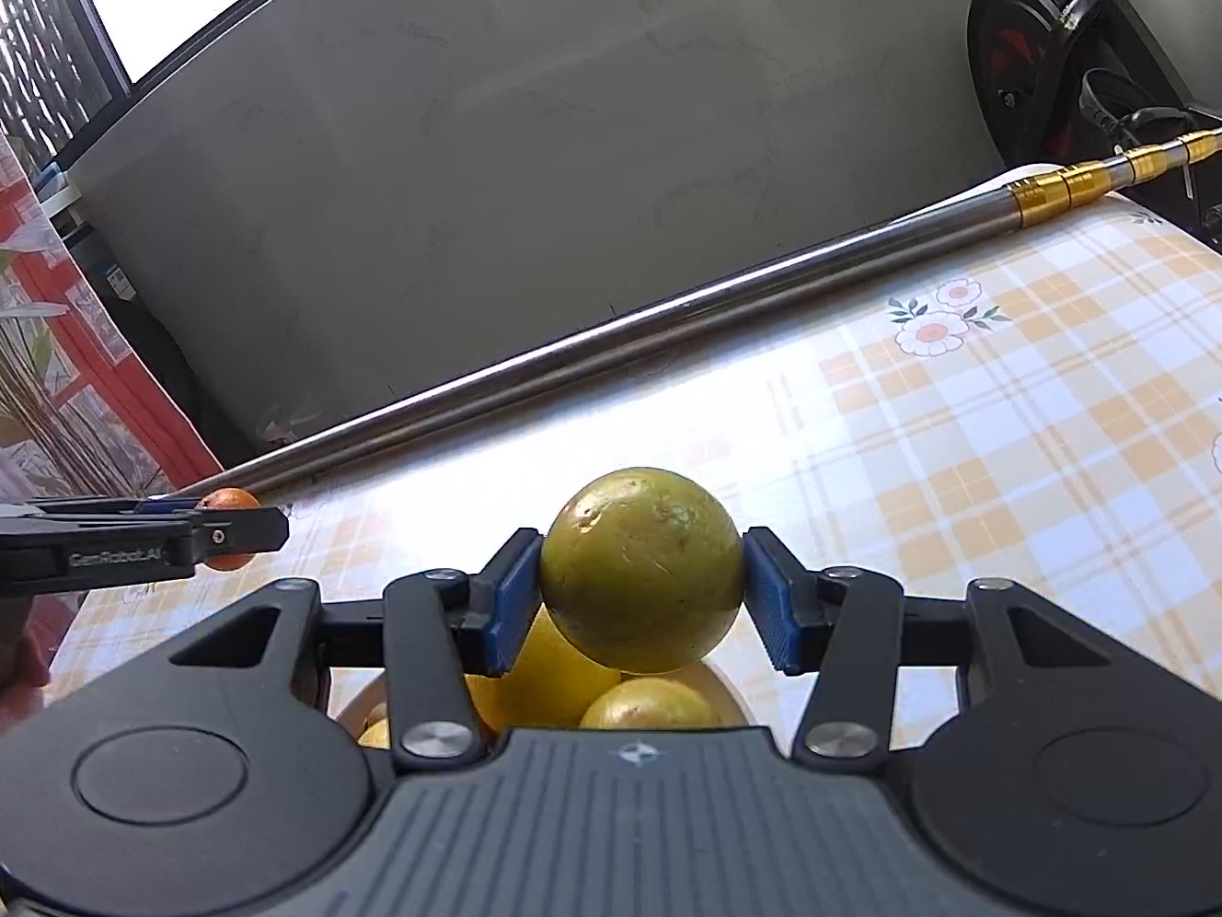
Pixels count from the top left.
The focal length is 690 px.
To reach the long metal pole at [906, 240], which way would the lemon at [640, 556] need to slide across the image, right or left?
right
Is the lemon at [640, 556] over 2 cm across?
yep
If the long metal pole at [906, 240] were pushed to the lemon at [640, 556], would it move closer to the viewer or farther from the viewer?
closer
